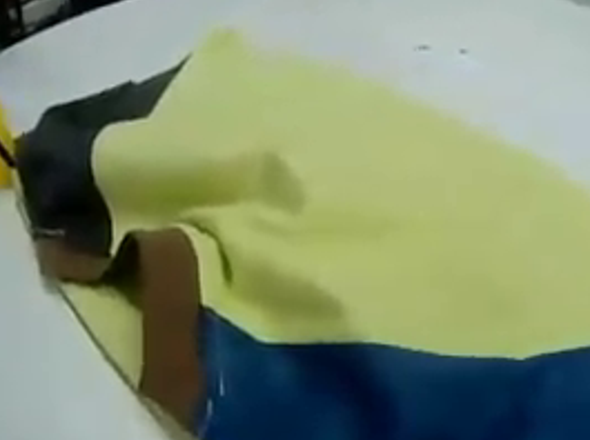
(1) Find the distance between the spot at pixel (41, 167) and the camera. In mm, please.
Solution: roughly 218 millimeters
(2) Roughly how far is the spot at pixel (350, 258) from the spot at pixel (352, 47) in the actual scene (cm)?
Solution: roughly 27.6 centimeters
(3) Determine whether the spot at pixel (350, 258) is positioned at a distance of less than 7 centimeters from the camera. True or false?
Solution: false
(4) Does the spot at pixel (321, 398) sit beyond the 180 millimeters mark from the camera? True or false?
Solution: false
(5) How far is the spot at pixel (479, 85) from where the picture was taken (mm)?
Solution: roughly 324 millimeters
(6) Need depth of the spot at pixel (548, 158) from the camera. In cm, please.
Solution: roughly 24.6 centimeters
